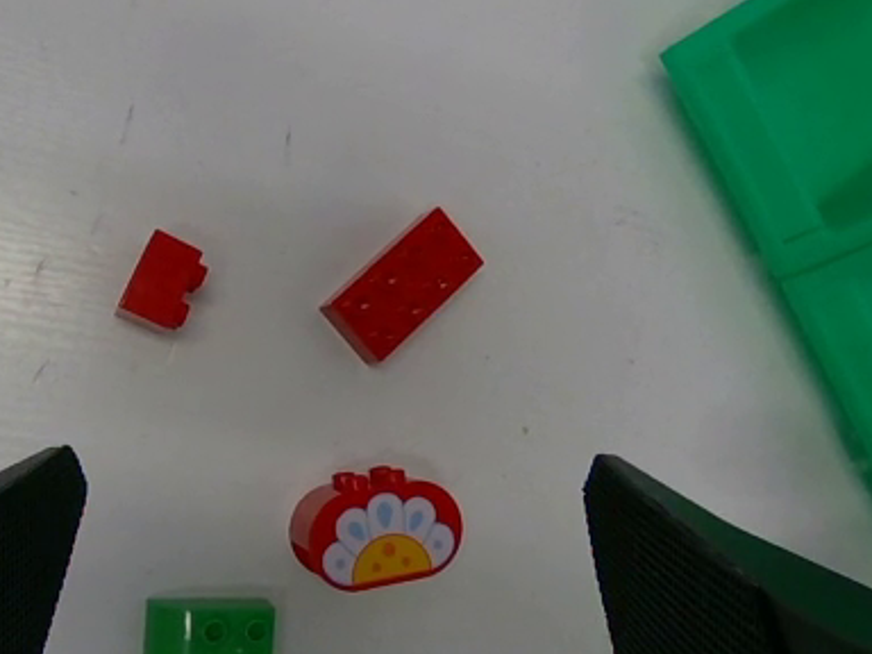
[request] If a gripper meant to grasp the rightmost of the red lego at x=430, y=262 or the small green brick at x=210, y=643 in the image slipped onto the other one, which did it end up grasping?
[reply] the small green brick
[request] If this photo were rotated a full 360 degrees, would the small green brick at x=210, y=643 end up to the left or right of the red lego at x=430, y=262?
[reply] left
[request] If rows were numbered upward starting from the bottom edge, which of the small green brick at x=210, y=643 or the red lego at x=430, y=262 would be in a lower-numbered row?
[reply] the small green brick
